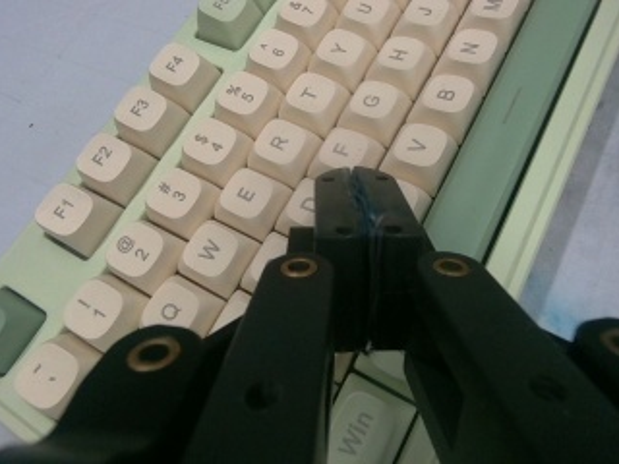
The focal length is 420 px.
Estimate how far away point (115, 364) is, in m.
0.060
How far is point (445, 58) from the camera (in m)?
0.127
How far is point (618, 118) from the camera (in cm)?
14.0
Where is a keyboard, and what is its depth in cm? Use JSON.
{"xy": [209, 145], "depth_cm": 12.5}
